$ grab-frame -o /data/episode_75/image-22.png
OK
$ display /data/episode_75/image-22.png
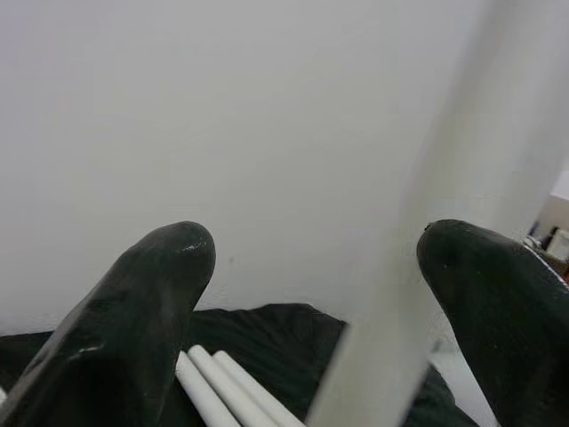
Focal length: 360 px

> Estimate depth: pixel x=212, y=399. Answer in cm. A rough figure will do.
44 cm
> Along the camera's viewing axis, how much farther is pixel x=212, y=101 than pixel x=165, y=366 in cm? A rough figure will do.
42 cm
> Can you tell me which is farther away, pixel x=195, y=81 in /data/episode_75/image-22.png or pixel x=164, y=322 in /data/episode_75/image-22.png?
pixel x=195, y=81 in /data/episode_75/image-22.png
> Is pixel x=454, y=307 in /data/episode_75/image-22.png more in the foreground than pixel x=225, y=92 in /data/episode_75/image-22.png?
yes
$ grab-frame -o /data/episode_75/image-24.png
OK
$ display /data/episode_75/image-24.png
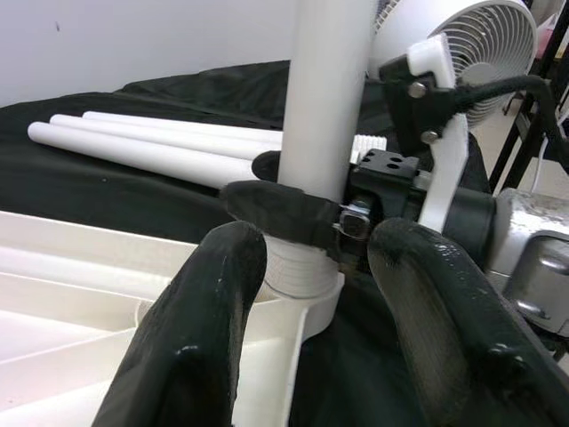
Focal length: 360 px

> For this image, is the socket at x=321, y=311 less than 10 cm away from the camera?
no
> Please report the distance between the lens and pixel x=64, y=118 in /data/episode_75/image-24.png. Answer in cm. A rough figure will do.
39 cm
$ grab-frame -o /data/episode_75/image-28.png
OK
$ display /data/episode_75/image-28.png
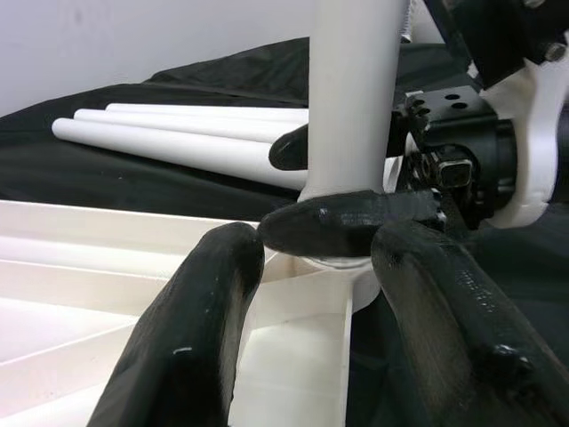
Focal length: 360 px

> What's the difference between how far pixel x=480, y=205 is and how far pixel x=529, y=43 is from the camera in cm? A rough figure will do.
3 cm
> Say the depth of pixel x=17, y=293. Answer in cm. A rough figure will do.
21 cm
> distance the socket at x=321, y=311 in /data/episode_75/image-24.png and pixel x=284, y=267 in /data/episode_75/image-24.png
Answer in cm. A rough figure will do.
5 cm
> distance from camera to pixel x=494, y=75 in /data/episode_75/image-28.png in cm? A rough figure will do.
13 cm
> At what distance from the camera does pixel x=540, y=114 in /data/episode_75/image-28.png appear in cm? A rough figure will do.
12 cm
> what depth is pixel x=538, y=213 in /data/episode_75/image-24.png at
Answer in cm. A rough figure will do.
15 cm
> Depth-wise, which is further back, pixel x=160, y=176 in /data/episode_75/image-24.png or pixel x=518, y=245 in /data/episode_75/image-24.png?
pixel x=160, y=176 in /data/episode_75/image-24.png
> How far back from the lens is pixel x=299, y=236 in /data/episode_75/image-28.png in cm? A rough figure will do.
14 cm
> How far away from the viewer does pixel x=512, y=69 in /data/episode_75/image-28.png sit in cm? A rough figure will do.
12 cm
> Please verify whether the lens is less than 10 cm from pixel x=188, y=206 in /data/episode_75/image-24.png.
no
